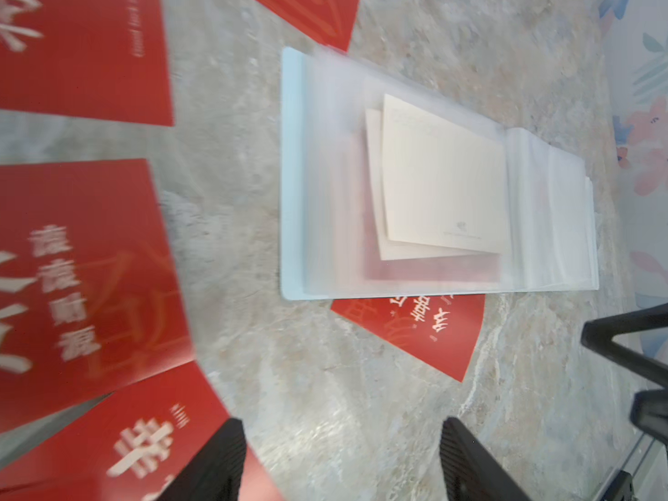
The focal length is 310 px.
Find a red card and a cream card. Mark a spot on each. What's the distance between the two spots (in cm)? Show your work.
Red card: at (32, 44), depth ≈ 12.2 cm
Cream card: at (446, 192), depth ≈ 22.7 cm
Gap across the image ≈ 20.3 cm
Depth gap = 22.7 − 12.2 = 10.5 cm
Straight-line distance = √(gap across the image² + depth gap²) = √(20.3² + 10.5²) = 22.9 cm
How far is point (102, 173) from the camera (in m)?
0.134
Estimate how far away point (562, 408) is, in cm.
35.2
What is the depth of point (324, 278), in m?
0.181
